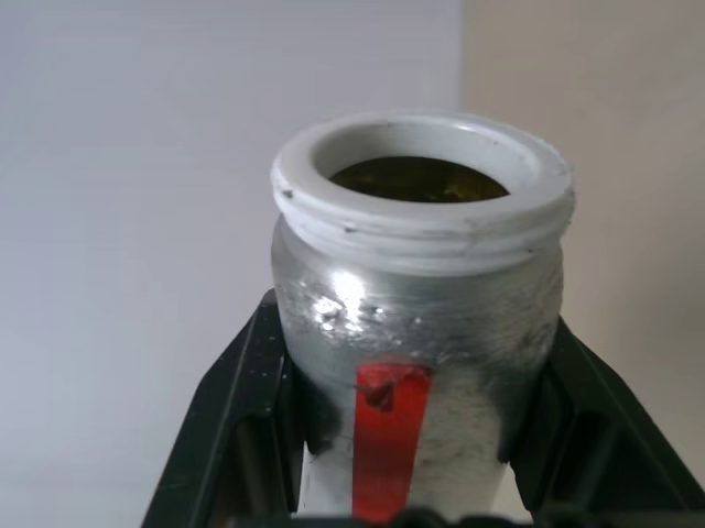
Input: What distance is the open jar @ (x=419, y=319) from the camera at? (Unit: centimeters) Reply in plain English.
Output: Close to 5.4 cm.
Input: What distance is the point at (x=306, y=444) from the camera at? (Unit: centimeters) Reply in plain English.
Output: Close to 7.4 cm.
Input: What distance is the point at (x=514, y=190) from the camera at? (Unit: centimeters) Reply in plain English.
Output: Close to 6.3 cm.
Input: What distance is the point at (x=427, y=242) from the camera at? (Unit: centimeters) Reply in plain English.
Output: Close to 5.0 cm.
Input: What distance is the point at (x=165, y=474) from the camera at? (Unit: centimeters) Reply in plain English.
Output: Close to 5.6 cm.
